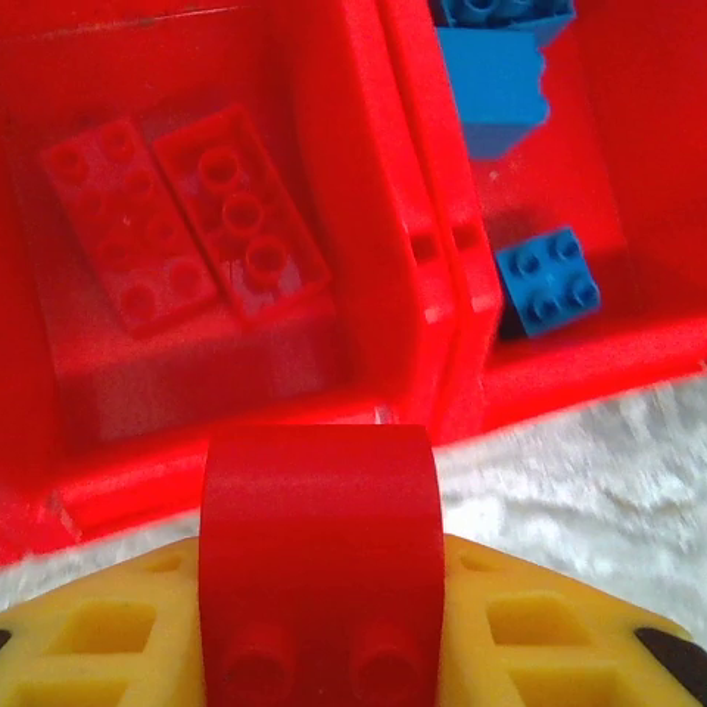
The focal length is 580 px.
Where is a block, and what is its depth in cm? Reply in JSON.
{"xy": [140, 249], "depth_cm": 18.2}
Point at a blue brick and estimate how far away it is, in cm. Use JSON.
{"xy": [553, 290], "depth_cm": 19.9}
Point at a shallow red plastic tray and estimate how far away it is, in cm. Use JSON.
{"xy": [25, 426], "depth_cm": 15.5}
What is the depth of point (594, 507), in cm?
22.3
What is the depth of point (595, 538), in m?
0.22
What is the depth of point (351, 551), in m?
0.07
